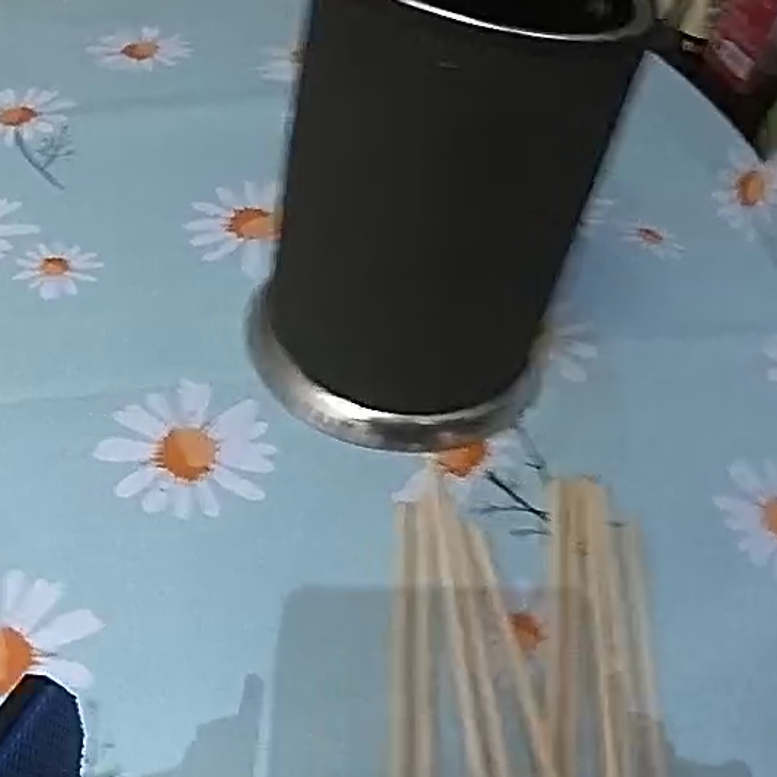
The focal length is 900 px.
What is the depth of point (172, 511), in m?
0.287
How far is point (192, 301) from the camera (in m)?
0.352
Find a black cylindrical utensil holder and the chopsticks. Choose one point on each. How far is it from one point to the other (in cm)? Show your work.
Black cylindrical utensil holder: at (459, 186), depth ≈ 24.9 cm
Chopsticks: at (531, 770), depth ≈ 25.6 cm
Gap in the image plane ≈ 17.2 cm
Depth gap = 25.6 − 24.9 = 0.7 cm
Total distance = √(gap in the image plane² + depth gap²) = √(17.2² + 0.7²) = 17.2 cm
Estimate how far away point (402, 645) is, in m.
0.274
